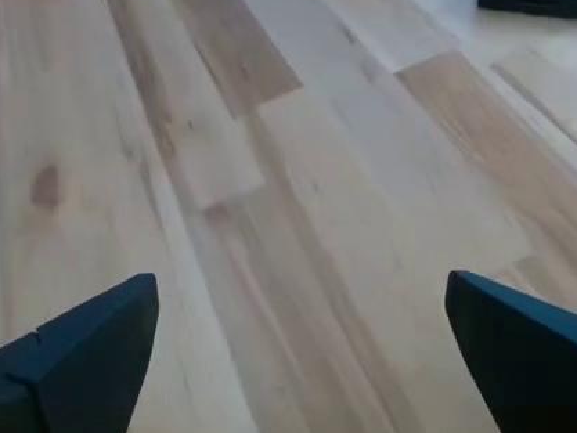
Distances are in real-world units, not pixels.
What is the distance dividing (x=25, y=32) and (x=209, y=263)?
10.21 inches

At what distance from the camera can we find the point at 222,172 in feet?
0.75

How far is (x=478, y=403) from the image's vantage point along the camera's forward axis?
0.16 metres

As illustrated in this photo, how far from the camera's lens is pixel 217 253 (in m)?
0.20

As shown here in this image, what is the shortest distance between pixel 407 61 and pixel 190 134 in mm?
126

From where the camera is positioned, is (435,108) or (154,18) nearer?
(435,108)

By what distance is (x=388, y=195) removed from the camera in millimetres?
206

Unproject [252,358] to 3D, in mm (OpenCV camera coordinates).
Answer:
(-14, 56, 177)

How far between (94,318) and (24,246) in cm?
17.7

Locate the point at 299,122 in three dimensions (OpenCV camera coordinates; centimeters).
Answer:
(0.6, -5.0, 23.8)

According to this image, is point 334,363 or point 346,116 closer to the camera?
point 334,363

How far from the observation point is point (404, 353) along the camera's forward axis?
170 mm

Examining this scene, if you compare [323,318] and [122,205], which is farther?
[122,205]

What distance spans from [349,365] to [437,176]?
95mm

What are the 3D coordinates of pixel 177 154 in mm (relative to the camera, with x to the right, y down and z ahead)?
(-60, -33, 239)

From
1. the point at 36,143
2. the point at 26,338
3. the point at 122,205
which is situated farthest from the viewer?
the point at 36,143

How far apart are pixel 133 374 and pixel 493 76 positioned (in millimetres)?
224

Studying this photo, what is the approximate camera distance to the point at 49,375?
6.1cm

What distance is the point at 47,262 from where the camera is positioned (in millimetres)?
215

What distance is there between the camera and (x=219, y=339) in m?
0.18

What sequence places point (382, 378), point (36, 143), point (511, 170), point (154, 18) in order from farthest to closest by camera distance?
point (154, 18) → point (36, 143) → point (511, 170) → point (382, 378)

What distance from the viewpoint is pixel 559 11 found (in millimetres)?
245

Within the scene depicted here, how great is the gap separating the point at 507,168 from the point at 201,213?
14.2 cm
